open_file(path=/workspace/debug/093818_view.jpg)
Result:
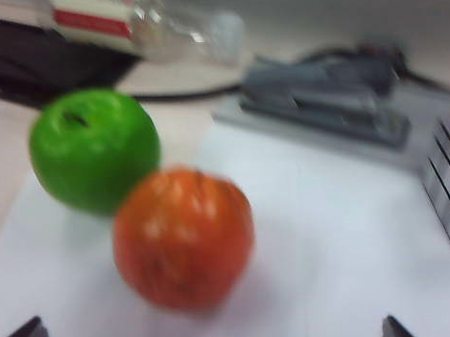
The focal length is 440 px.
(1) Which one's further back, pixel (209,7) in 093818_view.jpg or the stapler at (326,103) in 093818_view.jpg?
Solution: pixel (209,7) in 093818_view.jpg
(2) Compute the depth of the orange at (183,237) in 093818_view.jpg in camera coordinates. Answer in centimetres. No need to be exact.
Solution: approx. 21 cm
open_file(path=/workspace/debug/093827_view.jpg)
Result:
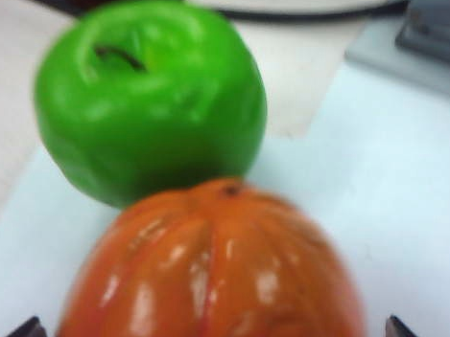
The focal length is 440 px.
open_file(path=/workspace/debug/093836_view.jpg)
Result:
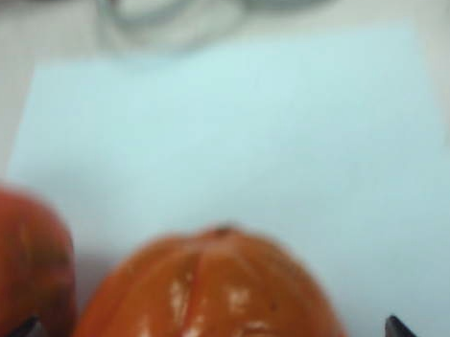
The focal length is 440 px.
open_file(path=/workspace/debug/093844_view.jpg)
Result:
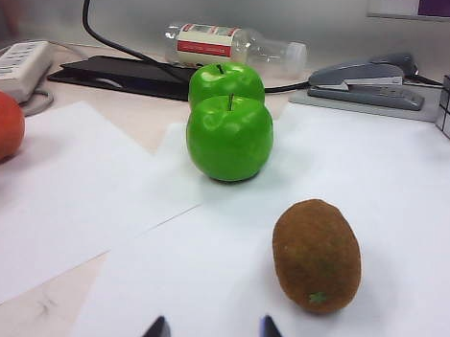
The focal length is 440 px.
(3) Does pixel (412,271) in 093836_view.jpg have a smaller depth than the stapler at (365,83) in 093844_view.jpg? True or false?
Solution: true
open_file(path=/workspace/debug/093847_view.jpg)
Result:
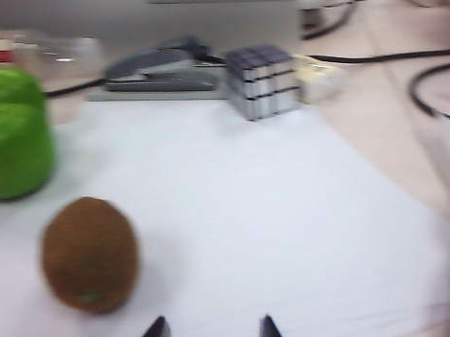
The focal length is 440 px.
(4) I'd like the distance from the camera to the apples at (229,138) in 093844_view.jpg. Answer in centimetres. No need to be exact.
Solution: approx. 36 cm
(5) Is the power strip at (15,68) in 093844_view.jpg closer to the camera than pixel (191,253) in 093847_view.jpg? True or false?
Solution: false
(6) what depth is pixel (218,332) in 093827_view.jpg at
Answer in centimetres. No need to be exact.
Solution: approx. 9 cm
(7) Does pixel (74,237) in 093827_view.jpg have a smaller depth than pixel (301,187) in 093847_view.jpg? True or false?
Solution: true
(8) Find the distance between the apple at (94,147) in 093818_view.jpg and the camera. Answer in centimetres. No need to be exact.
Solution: approx. 27 cm
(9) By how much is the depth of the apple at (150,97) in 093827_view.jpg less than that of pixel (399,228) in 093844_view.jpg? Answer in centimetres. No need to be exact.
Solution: 19 cm
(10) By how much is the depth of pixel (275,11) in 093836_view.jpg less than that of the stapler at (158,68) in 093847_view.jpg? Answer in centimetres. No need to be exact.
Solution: 27 cm
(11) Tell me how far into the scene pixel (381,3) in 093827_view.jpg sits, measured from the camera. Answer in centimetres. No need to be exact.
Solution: approx. 23 cm
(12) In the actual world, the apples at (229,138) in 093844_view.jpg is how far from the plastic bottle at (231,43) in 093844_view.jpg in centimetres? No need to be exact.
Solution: approx. 27 cm
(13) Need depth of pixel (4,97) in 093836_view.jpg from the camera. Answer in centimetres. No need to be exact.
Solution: approx. 25 cm
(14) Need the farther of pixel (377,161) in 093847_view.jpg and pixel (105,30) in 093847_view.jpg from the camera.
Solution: pixel (105,30) in 093847_view.jpg
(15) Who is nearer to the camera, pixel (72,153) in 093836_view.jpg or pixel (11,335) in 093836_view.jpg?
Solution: pixel (11,335) in 093836_view.jpg
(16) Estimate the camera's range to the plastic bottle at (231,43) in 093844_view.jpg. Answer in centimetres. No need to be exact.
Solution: approx. 59 cm
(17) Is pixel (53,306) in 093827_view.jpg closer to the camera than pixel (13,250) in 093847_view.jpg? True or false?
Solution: true
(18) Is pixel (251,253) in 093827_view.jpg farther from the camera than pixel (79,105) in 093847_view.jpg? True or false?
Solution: false
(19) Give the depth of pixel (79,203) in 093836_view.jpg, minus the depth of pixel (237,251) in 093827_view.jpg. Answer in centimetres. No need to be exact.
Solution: 11 cm
